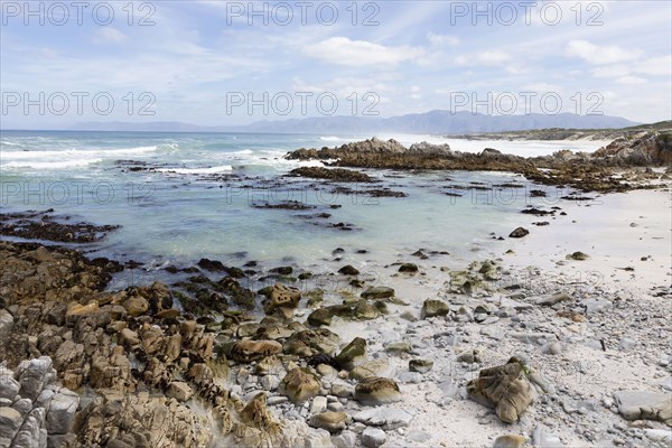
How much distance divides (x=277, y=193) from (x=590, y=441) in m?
21.7

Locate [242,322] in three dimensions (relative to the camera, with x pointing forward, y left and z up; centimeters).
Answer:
(839, 182, -191)

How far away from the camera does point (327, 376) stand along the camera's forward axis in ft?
20.3

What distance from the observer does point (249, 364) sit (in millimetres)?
6613

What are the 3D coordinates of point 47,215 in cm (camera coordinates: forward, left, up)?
(1703, 1140, 33)

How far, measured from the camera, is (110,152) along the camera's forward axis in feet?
167

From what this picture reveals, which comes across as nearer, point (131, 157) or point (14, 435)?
point (14, 435)

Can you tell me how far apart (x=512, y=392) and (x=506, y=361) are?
1263mm

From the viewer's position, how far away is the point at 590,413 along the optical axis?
5.06 metres

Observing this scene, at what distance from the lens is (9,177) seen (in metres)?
28.5

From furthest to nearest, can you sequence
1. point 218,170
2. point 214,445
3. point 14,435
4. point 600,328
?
point 218,170 > point 600,328 > point 214,445 > point 14,435

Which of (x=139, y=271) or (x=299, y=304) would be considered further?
(x=139, y=271)

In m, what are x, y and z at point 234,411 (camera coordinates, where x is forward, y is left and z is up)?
(5.34, 1.26, -2.32)

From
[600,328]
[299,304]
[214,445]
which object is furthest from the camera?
[299,304]

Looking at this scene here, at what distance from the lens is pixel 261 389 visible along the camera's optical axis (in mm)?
5949

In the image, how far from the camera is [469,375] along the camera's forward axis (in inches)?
235

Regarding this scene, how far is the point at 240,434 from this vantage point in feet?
15.8

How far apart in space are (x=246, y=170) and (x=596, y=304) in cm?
3339

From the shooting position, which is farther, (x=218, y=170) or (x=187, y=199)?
(x=218, y=170)

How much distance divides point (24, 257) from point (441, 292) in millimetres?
10232

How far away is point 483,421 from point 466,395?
1.69ft

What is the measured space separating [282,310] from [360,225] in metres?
8.43

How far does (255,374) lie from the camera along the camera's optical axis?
248 inches
